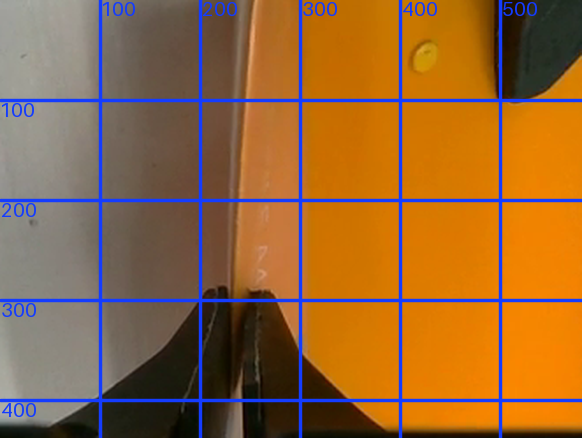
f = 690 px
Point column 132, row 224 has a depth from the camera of 211 mm.
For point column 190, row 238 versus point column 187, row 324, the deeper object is point column 190, row 238.
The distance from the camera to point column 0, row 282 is 203 mm.
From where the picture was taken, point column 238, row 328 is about 118 mm away.
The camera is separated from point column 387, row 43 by 190 mm.
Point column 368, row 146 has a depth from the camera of 201 mm.
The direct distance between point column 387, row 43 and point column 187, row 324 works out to 107 mm.
